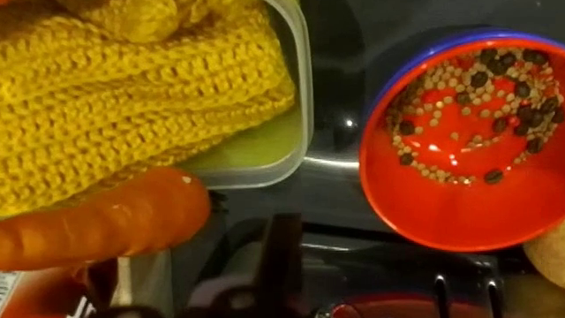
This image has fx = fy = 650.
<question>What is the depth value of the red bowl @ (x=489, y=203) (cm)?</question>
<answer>39.4 cm</answer>
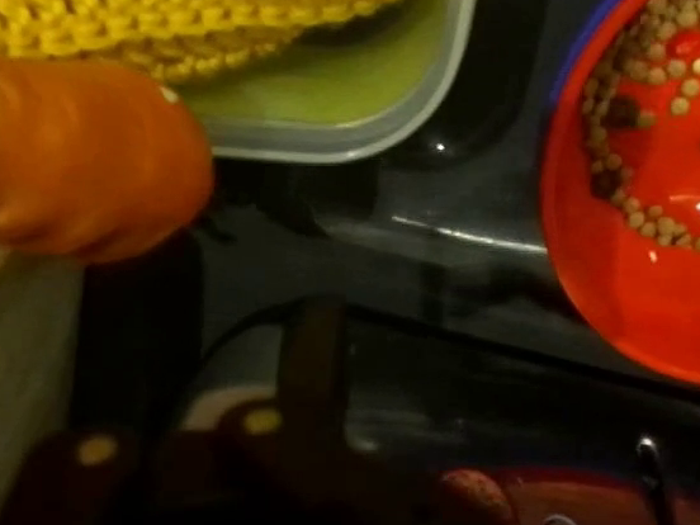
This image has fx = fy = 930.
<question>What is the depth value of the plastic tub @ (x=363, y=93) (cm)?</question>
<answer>22.2 cm</answer>
